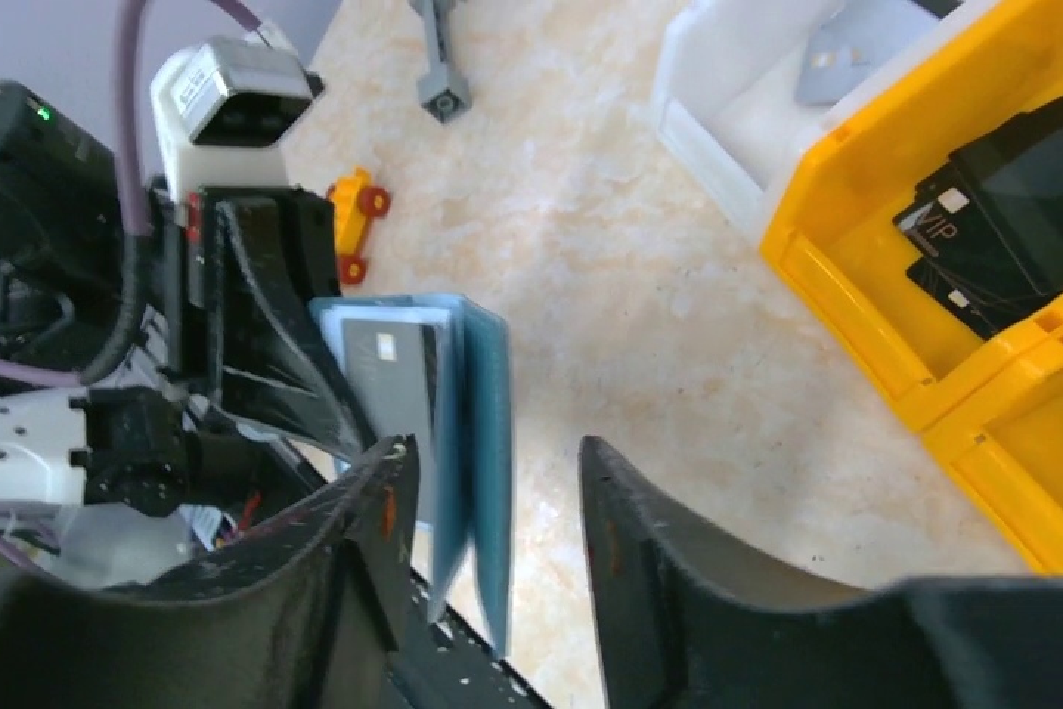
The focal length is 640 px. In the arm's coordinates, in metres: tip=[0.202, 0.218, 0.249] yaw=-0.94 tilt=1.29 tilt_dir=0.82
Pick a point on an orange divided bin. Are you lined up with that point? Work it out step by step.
Orange divided bin: at (1043, 45)
Spot straight below the gripper: (748, 533)
Gap right in the picture ~ 0.165 m
Gap up in the picture ~ 0.192 m
Picture right, in the arm's axes = (cos(yaw), sin(yaw)) = (cos(-0.94), sin(-0.94)) = (0.590, -0.808)
Picture up, in the arm's axes = (-sin(yaw), cos(yaw)) = (0.808, 0.590)
Move = gap right * picture right + gap up * picture up = 0.165 * (0.590, -0.808) + 0.192 * (0.808, 0.590) = (0.252, -0.020) m
Goal = tip + move = (0.202, 0.218) + (0.252, -0.020) = (0.454, 0.198) m
Length of the move = sqrt(0.252**2 + (-0.020)**2) = 0.253 m
Lined up (within 0.02 m)? 0.253 >= 0.02, so no
